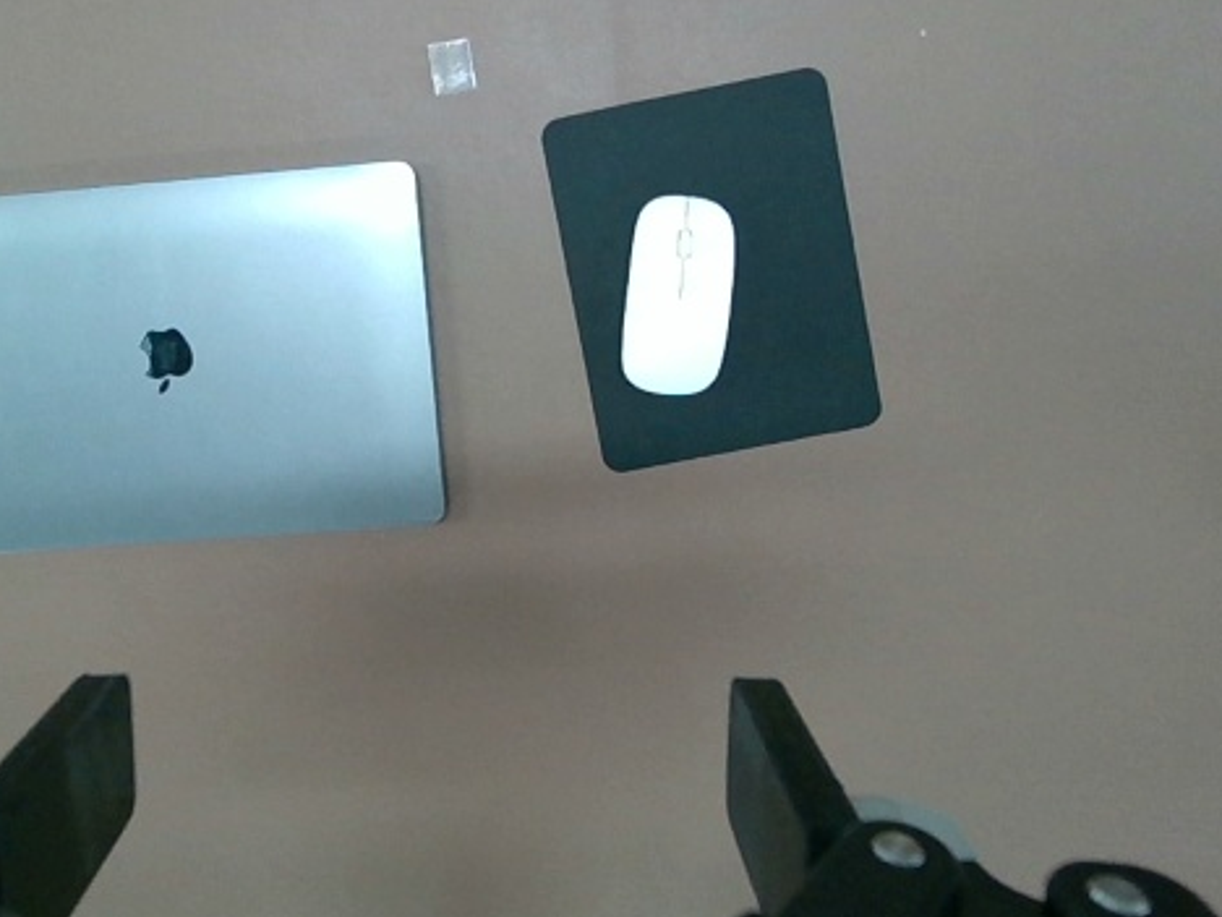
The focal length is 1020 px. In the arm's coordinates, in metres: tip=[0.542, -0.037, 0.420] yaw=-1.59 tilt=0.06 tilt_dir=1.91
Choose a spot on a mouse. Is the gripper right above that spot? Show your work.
Mouse: at (680, 291)
Going straight down, the gripper lands at: (523, 345)
Error right in the picture ≈ 0.090 m
Error up in the picture ≈ 0.030 m
Picture right, in the arm's axes = (cos(yaw), sin(yaw)) = (cos(-1.59), sin(-1.59)) = (-0.019, -1.000)
Picture up, in the arm's axes = (-sin(yaw), cos(yaw)) = (1.000, -0.019)
Move = error right · picture right + error up · picture up = 0.090 · (-0.019, -1.000) + 0.030 · (1.000, -0.019) = (0.028, -0.091) m
New position = tip + move = (0.542, -0.037) + (0.028, -0.091) = (0.570, -0.128) m
Distance to move = √(0.028² + (-0.091)²) = 0.095 m
Lined up (within 0.02 m)? 0.095 ≥ 0.02, so no
